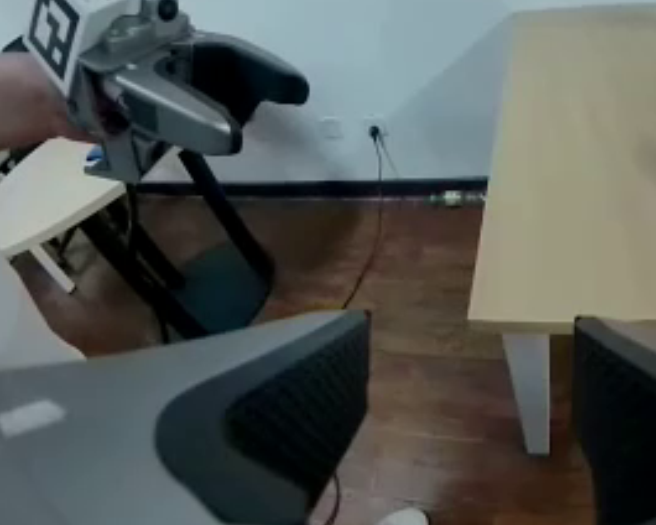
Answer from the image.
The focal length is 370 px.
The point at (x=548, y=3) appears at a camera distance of 73.8 centimetres.
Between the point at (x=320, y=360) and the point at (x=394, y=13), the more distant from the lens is the point at (x=394, y=13).
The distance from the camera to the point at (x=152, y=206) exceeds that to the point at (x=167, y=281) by 59.3 centimetres.
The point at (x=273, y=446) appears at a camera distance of 9.1 centimetres.
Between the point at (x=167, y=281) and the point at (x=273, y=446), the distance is 184.2 centimetres.
